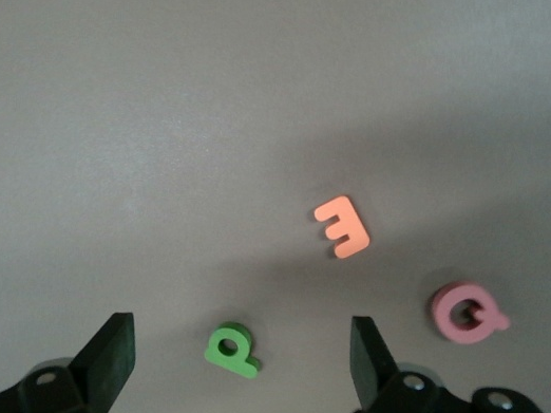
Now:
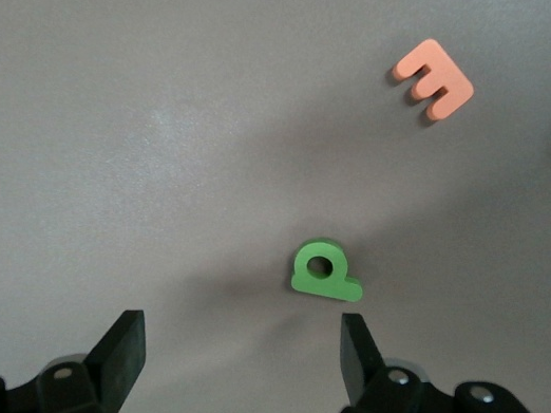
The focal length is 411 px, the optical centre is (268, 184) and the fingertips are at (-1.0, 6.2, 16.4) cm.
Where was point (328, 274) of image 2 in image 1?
[233, 354]
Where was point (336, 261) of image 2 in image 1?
[241, 345]
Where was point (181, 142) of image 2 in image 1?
[141, 227]
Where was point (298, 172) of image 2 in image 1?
[227, 270]
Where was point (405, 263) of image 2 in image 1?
[295, 357]
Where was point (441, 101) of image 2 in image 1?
[343, 245]
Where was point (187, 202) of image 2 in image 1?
[136, 274]
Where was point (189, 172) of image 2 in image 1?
[142, 252]
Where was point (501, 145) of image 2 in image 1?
[385, 285]
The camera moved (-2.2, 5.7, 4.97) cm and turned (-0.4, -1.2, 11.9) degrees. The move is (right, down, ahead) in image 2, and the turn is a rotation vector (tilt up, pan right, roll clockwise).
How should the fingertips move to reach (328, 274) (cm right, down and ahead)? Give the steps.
Match in image 1: (233, 354)
Lens distortion: small
Without the rotation = (233, 354) rotated by (0.4, 1.2, -11.9) degrees = (277, 353)
Disparity in y = 353 - 274 = 79 px
Pixels from centre = 353 - 184 = 169 px
Depth = (focal length · move down - pixels from centre · move ahead) / disparity = (411 · 5.7 - 169 · 4.97) / 79 = (2342.7 - 839.93) / 79 = 1502.77 / 79 = 19.0 cm
Right of the camera = (x - centre x) · depth / focal length = (328 - 268) · 19.0 / 411 = 2.8 cm
Down from the camera = (y - centre y) · depth / focal length = (274 - 184) · 19.0 / 411 = 4.2 cm
From the fingertips = (right, down, depth) - fingertips = (2.8, 4.2, 19.0) - (-1.0, 6.2, 16.4) = (3.8, -2.0, 2.6) cm
Is that point where the fingertips would close? no
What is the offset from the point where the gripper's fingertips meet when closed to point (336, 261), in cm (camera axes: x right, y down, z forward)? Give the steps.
Match in image 1: (241, 345)
Lens distortion: small
Without the rotation = (241, 345) rotated by (0.4, 1.2, -11.9) degrees = (283, 343)
Disparity in y = 343 - 261 = 82 px
Pixels from centre = 343 - 184 = 159 px
Depth = (focal length · move down - pixels from centre · move ahead) / disparity = (411 · 5.7 - 159 · 4.97) / 82 = (2342.7 - 790.23) / 82 = 1552.47 / 82 = 18.9 cm
Right of the camera = (x - centre x) · depth / focal length = (336 - 268) · 18.9 / 411 = 3.1 cm
Down from the camera = (y - centre y) · depth / focal length = (261 - 184) · 18.9 / 411 = 3.5 cm
From the fingertips = (right, down, depth) - fingertips = (3.1, 3.5, 18.9) - (-1.0, 6.2, 16.4) = (4.1, -2.7, 2.5) cm
Is that point where the fingertips would close? no
